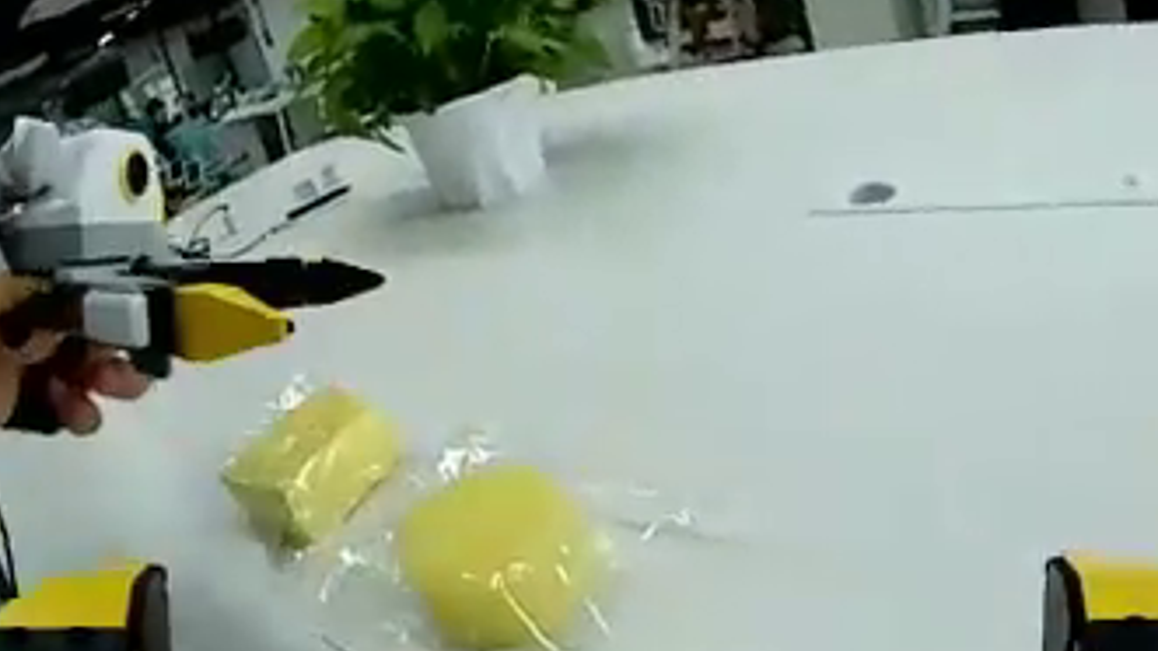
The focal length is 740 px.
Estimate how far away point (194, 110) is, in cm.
577.6
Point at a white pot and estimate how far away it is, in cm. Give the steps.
Location: (474, 141)
Endpoints: (429, 170), (537, 130)
Size in pixels = √((537 − 429)² + (170 − 130)²) = 115 px
Physical size ≈ 13.3 cm
Distance from the camera = focal length × physical size / size in pixels = 740 × 13.3 / 115 = 85.6 cm
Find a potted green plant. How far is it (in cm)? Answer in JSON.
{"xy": [467, 71], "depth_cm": 76.9}
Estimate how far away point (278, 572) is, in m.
0.34
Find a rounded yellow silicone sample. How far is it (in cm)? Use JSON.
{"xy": [505, 561], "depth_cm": 25.8}
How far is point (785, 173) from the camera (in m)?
0.68
